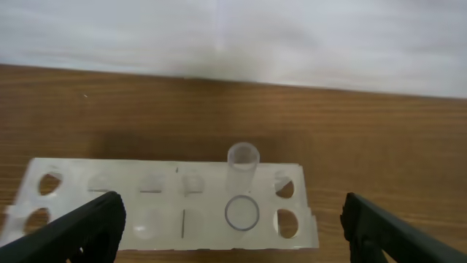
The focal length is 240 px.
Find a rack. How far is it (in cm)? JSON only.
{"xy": [168, 204], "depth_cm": 15.3}
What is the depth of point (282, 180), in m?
0.17
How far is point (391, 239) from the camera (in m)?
0.07
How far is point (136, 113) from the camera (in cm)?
27.4
